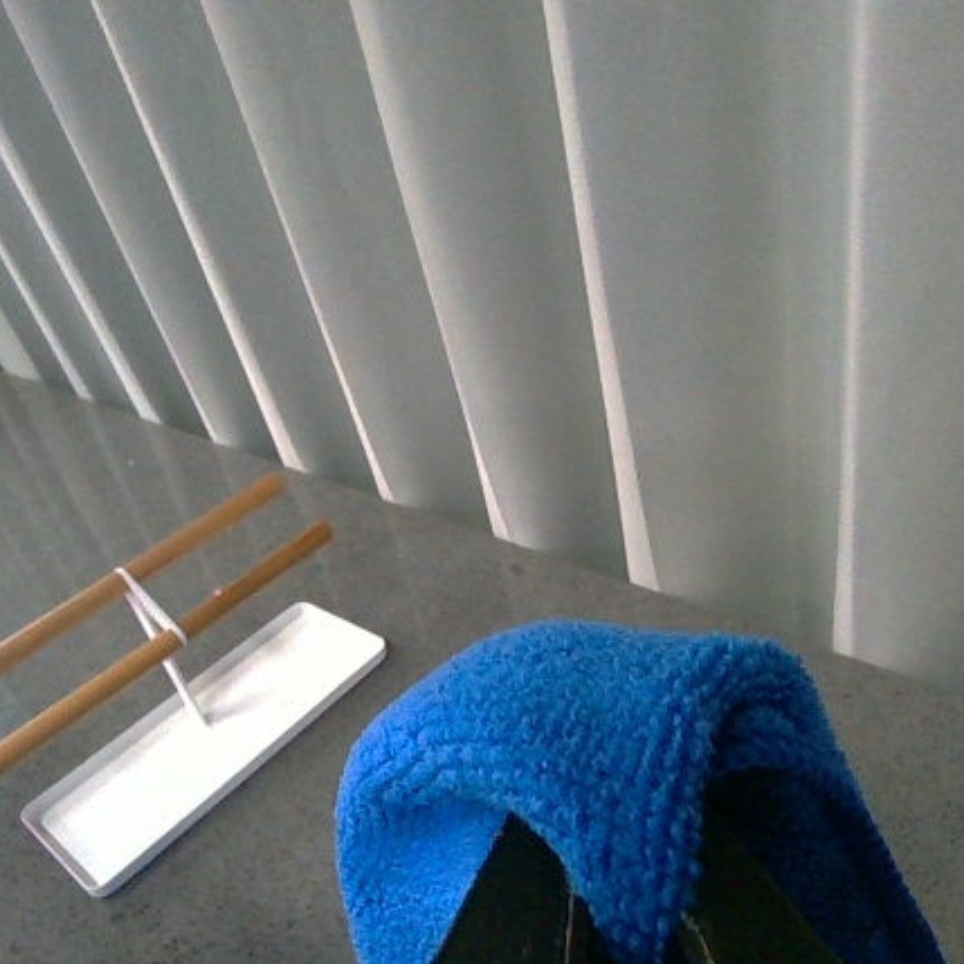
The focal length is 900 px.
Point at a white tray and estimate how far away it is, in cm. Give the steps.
Location: (120, 810)
Opposite edges: (59, 857), (342, 621)
Size in the image = √((342 − 59)² + (857 − 621)²) = 368 px
Real size ≈ 25.1 cm
Distance from the camera = focal length × real size ÷ size in the image = 900 × 25.1 ÷ 368 = 61.4 cm
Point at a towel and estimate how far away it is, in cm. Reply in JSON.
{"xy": [594, 731], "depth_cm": 8.5}
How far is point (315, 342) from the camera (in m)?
0.827
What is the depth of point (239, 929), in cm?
49.4
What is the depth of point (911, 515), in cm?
50.4
